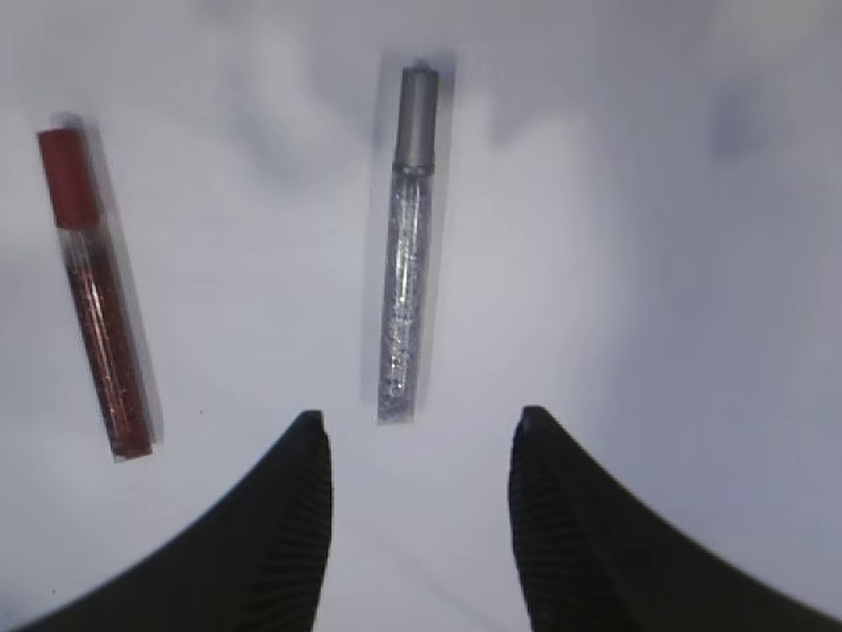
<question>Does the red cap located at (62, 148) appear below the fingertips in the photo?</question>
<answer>No.</answer>
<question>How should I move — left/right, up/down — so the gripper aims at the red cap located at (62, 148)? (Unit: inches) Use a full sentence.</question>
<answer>To line the gripper up with the red cap located at (62, 148), it should move 4.5 inches left and 1.1 inches up.</answer>
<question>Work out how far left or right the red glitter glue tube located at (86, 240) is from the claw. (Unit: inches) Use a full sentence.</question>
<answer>The left-right offset of the red glitter glue tube located at (86, 240) with respect to the end effector is 4.4 inches left.</answer>
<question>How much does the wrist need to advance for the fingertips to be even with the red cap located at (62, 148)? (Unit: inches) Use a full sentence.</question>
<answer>The forward distance from the fingertips along the approach axis to the red cap located at (62, 148) is 4.6 inches.</answer>
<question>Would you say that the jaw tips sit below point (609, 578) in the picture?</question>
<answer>No.</answer>
